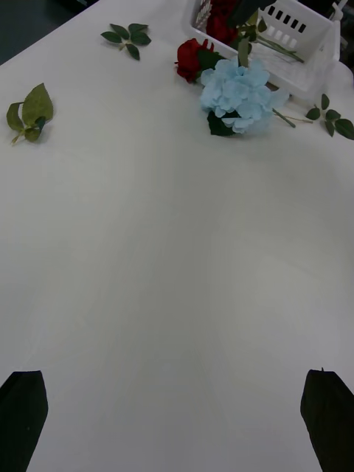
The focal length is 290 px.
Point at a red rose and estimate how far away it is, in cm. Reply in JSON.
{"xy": [188, 63], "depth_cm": 59.9}
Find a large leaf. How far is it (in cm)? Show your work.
Pixel: (38, 102)
Endpoints: (22, 109), (50, 100)
Apparent size = √((50 - 22)² + (109 - 100)²) = 29 px
Real size ≈ 4.7 cm
Distance from the camera = focal length × real size / apparent size = 290 × 4.7 / 29 = 47.0 cm
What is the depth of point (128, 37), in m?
0.633
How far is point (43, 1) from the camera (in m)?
1.895
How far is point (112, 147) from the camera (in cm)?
47.0
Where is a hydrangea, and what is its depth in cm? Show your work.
Pixel: (228, 87)
Endpoints: (210, 69), (272, 115)
Apparent size = √((272 - 210)² + (115 - 69)²) = 77 px
Real size ≈ 15.4 cm
Distance from the camera = focal length × real size / apparent size = 290 × 15.4 / 77 = 58.0 cm
